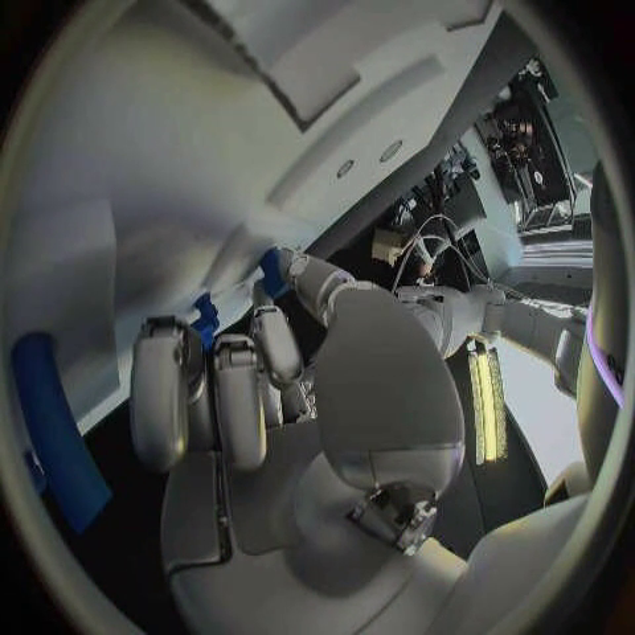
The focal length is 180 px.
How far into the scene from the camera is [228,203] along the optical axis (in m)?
0.067

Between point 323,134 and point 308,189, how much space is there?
3.1 centimetres

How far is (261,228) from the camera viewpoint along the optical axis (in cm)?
10.5

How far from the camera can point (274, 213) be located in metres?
0.101

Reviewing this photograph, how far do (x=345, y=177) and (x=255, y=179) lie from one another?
0.073 m

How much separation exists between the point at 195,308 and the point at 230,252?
6.2cm

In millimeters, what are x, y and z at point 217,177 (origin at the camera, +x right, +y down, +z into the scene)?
(-34, -41, 52)

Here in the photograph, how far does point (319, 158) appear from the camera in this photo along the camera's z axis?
0.248 feet

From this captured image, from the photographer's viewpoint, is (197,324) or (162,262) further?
(197,324)

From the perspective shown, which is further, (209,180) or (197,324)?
(197,324)

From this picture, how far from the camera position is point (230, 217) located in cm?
7.7

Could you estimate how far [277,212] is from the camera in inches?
3.99

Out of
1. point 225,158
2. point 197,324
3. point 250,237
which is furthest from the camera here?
point 197,324

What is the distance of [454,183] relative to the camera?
899mm

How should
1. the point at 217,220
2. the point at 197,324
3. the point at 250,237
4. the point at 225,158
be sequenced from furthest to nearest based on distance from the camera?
the point at 197,324 → the point at 250,237 → the point at 217,220 → the point at 225,158

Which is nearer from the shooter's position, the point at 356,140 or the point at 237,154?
the point at 237,154

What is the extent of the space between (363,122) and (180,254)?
0.100m

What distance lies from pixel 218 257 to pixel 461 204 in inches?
59.86

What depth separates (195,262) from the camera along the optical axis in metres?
0.083

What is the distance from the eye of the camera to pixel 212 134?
0.037 metres

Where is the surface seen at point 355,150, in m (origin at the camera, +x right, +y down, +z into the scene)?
(0.024, -0.076, 0.082)

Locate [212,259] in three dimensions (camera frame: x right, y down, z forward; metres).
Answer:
(-0.059, -0.028, 0.094)

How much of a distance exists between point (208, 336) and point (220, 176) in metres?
0.141
